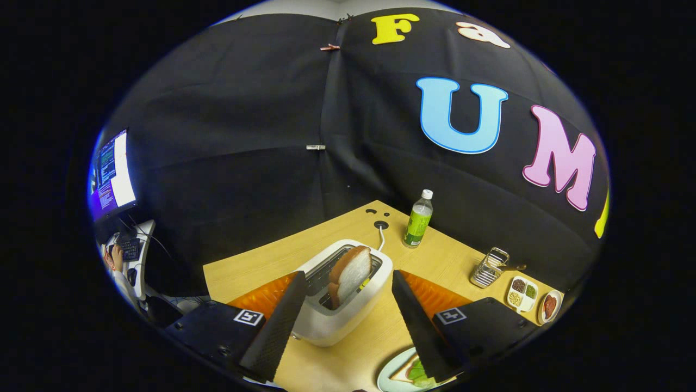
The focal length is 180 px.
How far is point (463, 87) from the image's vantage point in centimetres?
40.4

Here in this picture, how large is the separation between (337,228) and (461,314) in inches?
23.87

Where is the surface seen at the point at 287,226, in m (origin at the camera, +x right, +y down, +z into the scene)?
(-0.389, 0.156, 1.005)

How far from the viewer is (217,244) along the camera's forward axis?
0.699m

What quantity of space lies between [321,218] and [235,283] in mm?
841

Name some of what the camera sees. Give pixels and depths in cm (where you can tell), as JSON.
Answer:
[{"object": "plate", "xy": [385, 373]}, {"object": "white toaster", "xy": [343, 309], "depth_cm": 20.1}]

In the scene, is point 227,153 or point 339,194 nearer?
point 227,153

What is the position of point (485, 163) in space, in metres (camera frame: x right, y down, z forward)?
(0.456, -0.155, 0.479)

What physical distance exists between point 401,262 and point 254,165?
0.777 metres

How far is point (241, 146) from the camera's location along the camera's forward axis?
0.657 m

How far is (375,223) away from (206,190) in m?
0.772

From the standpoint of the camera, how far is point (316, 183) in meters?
1.059

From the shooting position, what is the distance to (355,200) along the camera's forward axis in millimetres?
1065

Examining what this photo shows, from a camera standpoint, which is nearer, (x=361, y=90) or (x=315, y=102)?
(x=361, y=90)

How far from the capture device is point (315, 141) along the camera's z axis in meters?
0.942

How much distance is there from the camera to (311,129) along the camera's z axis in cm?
88.8

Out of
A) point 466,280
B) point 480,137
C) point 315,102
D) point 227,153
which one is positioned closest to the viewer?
point 466,280

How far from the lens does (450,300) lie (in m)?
0.083
